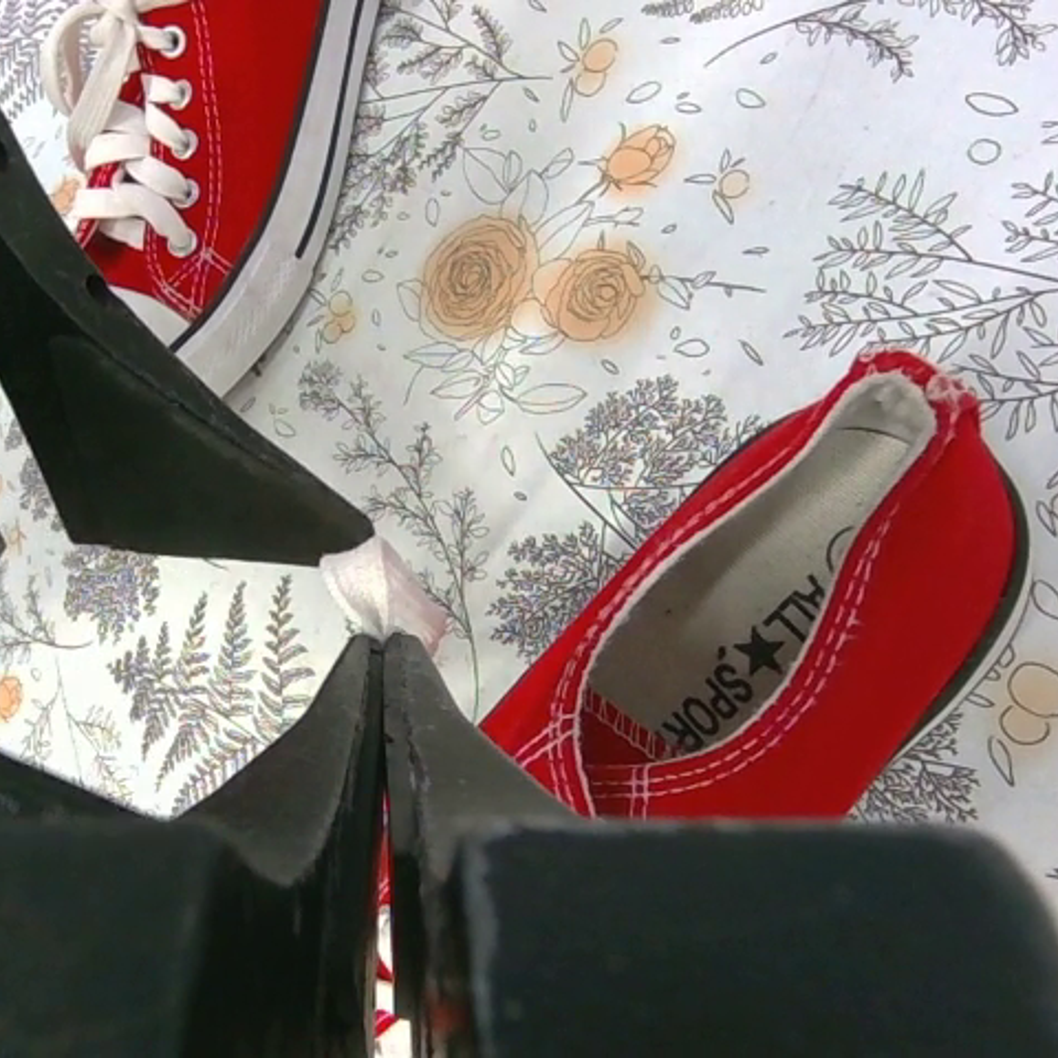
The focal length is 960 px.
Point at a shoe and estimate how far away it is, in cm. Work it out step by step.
Location: (825, 644)
Endpoints: (677, 511), (909, 744)
Size in pixels = √((909 − 677)² + (744 − 511)²) = 329 px
Actual size ≈ 5.8 cm
Distance from the camera = focal length × actual size / size in pixels = 960 × 5.8 / 329 = 16.9 cm
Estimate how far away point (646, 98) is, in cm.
26.3
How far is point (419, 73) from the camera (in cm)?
31.4
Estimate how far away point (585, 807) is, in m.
0.171
